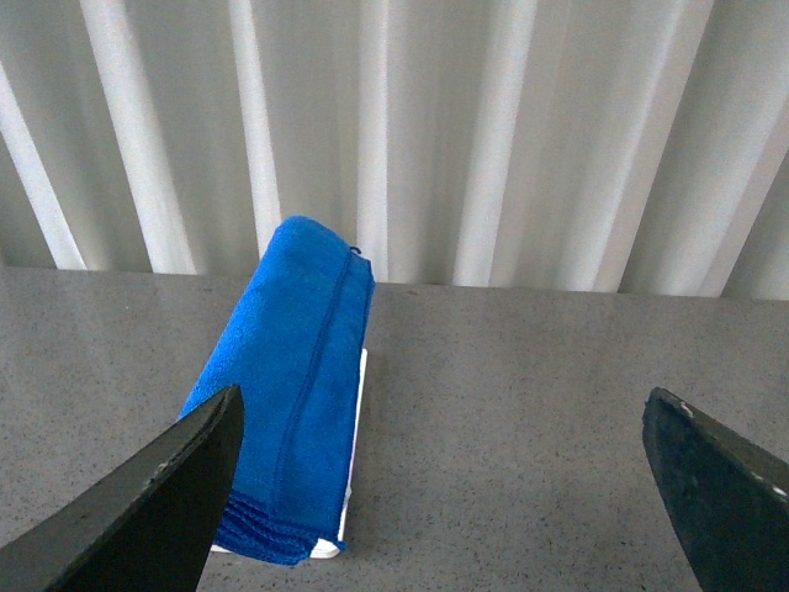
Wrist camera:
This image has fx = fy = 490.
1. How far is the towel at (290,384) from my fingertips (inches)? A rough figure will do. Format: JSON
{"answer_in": 9}
